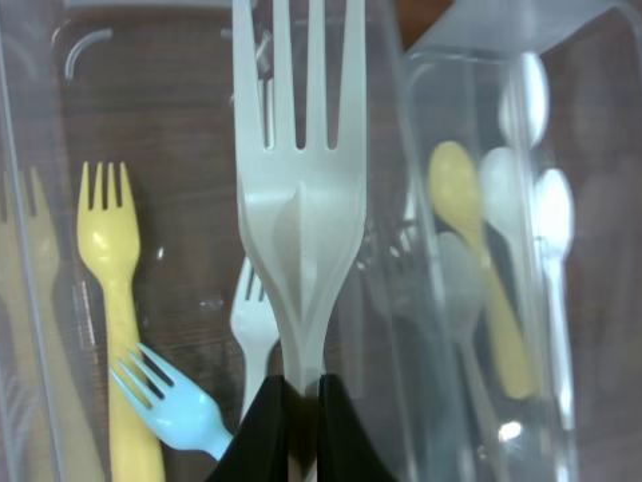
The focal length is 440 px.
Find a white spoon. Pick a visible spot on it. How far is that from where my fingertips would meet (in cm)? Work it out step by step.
Where the fingertips would meet: pixel (302, 396), depth ≈ 9.5 cm
White spoon: pixel (554, 201), depth ≈ 27.1 cm
Ahead = object depth - fingertip depth = 27.1 - 9.5 = 17.6 cm
Right of the fingertips ≈ 15.7 cm
Down from the fingertips ≈ -6.0 cm
Distance = sqrt(ahead^2 + right^2 + down^2) = sqrt(17.6^2 + 15.7^2 + (-6.0)^2) = 24.3 cm
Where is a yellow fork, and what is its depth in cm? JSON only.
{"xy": [109, 233], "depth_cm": 19.7}
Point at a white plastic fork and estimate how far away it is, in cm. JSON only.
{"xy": [301, 185], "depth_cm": 9.1}
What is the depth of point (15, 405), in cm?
18.9
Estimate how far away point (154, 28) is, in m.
0.220
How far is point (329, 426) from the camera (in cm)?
6.9
